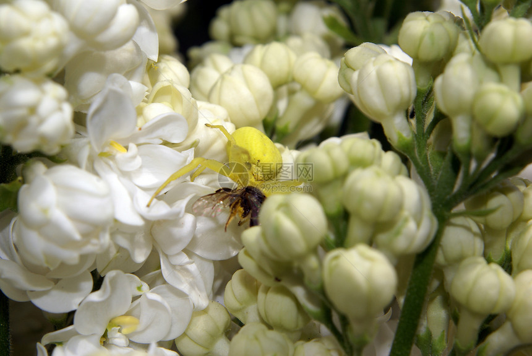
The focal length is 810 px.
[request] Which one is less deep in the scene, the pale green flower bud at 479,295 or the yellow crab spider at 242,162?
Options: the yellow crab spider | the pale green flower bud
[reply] the pale green flower bud
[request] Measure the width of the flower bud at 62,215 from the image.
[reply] 1.1 centimeters
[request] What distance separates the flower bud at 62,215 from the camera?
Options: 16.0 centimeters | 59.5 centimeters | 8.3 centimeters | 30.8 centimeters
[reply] 8.3 centimeters
